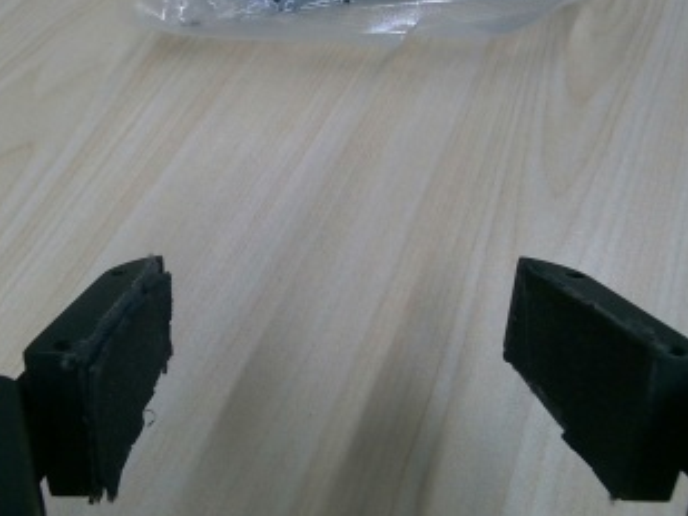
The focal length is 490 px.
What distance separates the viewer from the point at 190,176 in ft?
0.510

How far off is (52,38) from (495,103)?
0.172m

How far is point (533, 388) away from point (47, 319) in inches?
4.99

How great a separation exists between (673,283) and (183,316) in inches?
5.66

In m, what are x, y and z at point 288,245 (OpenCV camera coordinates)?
(-0.017, -0.004, 0.148)

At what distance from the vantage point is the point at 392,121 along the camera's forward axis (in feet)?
0.560

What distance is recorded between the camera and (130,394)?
0.243 ft

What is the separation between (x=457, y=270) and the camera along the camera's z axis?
0.486ft

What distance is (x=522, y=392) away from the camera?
0.134m

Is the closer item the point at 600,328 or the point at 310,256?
the point at 600,328

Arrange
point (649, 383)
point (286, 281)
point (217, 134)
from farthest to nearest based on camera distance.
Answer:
point (217, 134) → point (286, 281) → point (649, 383)

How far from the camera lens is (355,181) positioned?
159mm

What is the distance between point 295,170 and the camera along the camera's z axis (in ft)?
0.523

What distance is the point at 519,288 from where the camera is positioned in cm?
9.5

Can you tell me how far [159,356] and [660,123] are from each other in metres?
0.182

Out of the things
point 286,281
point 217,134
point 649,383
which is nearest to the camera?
point 649,383

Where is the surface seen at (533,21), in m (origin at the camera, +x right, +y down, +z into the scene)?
(0.074, -0.094, 0.197)

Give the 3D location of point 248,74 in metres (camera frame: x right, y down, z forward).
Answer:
(-0.036, -0.068, 0.176)

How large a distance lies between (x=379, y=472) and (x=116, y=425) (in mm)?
74

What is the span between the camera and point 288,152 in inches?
6.40

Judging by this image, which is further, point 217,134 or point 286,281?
point 217,134

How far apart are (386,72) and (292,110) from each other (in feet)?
0.128

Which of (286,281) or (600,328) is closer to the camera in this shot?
(600,328)
